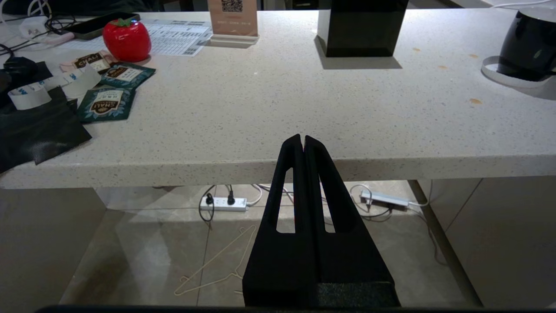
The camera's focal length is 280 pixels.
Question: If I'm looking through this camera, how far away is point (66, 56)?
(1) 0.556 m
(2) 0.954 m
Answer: 1

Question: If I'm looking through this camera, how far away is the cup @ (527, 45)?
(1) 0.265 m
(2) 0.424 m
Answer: 2

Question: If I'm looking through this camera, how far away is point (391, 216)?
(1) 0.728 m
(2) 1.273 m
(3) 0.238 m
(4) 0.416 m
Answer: 2

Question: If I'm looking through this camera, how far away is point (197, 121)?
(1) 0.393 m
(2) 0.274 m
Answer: 1

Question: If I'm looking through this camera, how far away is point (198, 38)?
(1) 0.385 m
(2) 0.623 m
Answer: 2

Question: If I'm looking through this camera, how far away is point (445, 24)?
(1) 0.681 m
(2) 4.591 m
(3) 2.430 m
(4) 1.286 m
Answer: 1

